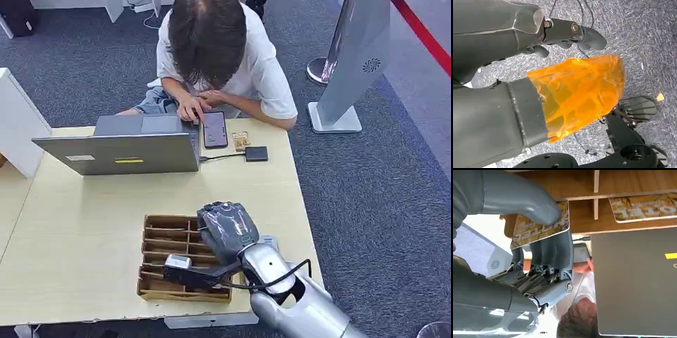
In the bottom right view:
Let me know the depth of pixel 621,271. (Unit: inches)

10.8

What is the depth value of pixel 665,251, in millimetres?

283

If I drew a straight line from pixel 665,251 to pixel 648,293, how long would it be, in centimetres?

9.0

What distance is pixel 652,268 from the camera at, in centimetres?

27.0

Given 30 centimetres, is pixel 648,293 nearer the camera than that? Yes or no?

Yes.

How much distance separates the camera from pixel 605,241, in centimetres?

30.8

